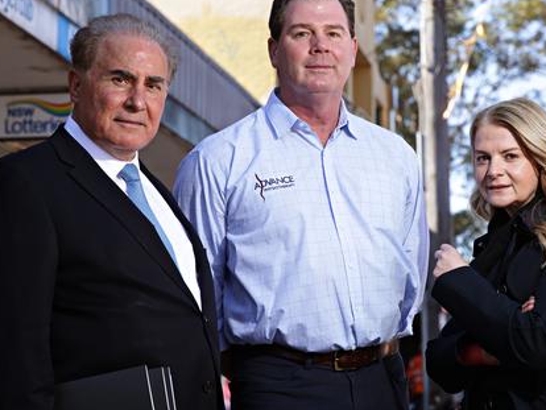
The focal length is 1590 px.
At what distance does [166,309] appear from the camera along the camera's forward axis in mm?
4093

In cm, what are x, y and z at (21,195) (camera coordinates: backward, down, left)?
(-396, -2, 63)

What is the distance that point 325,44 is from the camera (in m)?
4.98

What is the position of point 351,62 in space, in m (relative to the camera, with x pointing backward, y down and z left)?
(-5.12, -0.46, -0.25)

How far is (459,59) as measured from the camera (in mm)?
37871

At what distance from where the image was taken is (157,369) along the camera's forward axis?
3999 millimetres

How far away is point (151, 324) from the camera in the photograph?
404 cm

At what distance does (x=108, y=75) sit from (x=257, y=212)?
2.76ft

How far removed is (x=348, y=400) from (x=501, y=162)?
2.74ft

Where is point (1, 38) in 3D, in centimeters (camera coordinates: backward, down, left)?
(-1190, -124, 203)

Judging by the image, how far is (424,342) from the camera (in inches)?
874

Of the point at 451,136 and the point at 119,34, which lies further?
the point at 451,136

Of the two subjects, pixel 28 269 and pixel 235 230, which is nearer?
pixel 28 269

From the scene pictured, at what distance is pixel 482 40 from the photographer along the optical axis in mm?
38521

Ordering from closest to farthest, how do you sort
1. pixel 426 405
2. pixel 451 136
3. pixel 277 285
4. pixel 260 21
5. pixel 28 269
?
pixel 28 269 → pixel 277 285 → pixel 426 405 → pixel 260 21 → pixel 451 136

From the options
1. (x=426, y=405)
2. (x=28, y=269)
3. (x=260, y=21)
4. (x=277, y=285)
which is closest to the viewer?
(x=28, y=269)

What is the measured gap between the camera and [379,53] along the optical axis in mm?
42113

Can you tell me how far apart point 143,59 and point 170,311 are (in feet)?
2.27

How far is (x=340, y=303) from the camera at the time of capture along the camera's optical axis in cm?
484

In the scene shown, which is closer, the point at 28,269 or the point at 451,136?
the point at 28,269

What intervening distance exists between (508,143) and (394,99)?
122 feet

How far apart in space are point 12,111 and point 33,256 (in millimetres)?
9578

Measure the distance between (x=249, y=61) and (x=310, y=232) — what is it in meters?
26.6
